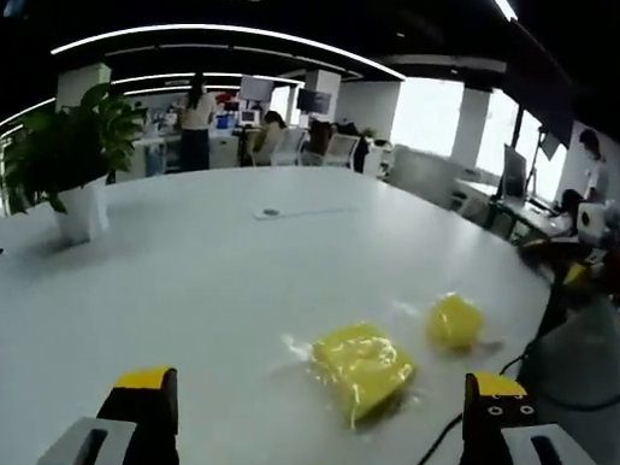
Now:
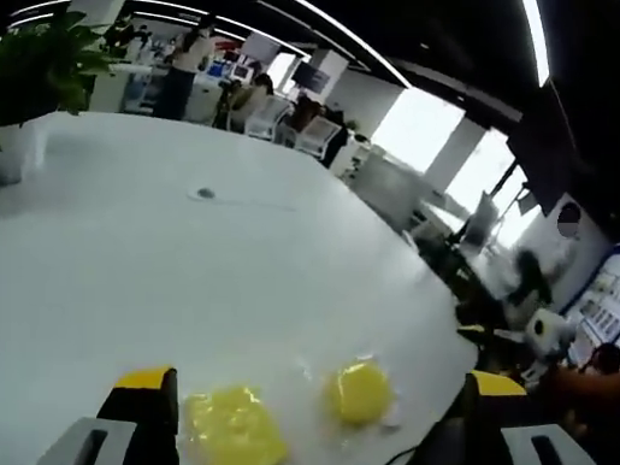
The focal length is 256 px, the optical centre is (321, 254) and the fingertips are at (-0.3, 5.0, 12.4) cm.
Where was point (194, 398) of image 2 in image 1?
[318, 344]
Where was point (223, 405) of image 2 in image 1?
[348, 339]
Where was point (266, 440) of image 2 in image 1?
[395, 358]
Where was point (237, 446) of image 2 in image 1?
[372, 368]
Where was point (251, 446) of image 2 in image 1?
[384, 366]
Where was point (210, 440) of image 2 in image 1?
[346, 369]
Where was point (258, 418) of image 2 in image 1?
[382, 342]
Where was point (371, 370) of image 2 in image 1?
[464, 301]
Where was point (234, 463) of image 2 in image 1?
[373, 383]
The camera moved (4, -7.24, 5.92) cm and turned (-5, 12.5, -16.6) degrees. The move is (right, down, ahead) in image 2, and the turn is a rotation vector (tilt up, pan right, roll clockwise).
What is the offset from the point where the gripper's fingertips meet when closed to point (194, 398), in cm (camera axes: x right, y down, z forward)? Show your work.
In image 1: (318, 344)
Lens distortion: too large to triangulate
Estimated depth ≈ 17.3 cm
Right of the camera ≈ -10.9 cm
Down from the camera ≈ 12.3 cm
From the fingertips = (right, down, depth) − fingertips = (-10.9, 12.3, 17.3) − (-0.3, 5.0, 12.4) = (-10.6, 7.3, 4.9) cm
If I closed now, would that point be between the fingertips? no
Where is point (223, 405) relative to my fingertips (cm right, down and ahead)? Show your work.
In image 1: (348, 339)
Lens distortion: too large to triangulate
Estimated depth ≈ 17.8 cm
Right of the camera ≈ -8.4 cm
Down from the camera ≈ 12.8 cm
From the fingertips = (right, down, depth) − fingertips = (-8.4, 12.8, 17.8) − (-0.3, 5.0, 12.4) = (-8.1, 7.8, 5.4) cm
If I closed now, would that point be between the fingertips? no
